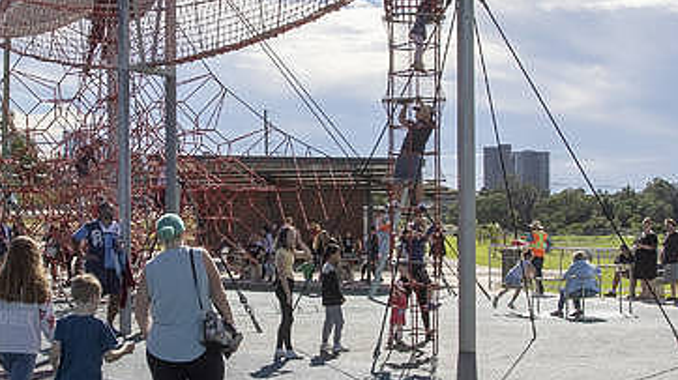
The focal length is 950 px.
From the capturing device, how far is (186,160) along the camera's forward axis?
74.8 feet

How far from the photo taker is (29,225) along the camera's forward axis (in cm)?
2137

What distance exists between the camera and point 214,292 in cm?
626

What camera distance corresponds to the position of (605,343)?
1279 cm

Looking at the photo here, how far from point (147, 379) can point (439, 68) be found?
5.47m

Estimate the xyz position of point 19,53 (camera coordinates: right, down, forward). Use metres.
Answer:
(-6.14, -2.63, 18.31)

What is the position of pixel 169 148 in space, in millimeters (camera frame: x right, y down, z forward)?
(-2933, -713, 16473)

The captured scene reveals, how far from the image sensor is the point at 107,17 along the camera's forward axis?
734 inches

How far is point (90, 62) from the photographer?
766 inches

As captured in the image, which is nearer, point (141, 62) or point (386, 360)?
point (386, 360)

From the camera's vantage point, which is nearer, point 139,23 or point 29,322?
point 29,322

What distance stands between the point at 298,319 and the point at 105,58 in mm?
7219

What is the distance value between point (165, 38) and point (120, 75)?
214 centimetres

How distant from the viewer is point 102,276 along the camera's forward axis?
1245cm

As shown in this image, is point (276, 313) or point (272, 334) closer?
point (272, 334)

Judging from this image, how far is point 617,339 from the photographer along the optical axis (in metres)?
13.2

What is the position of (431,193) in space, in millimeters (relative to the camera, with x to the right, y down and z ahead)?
(1957, 79, 20078)

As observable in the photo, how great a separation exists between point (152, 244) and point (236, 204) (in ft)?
36.5

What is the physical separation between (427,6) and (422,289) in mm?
4083

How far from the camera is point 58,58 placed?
758 inches

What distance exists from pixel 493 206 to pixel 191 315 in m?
72.6

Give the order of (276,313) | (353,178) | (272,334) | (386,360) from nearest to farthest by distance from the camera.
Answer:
(386,360) < (272,334) < (276,313) < (353,178)

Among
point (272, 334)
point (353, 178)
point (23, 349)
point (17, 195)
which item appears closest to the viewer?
point (23, 349)
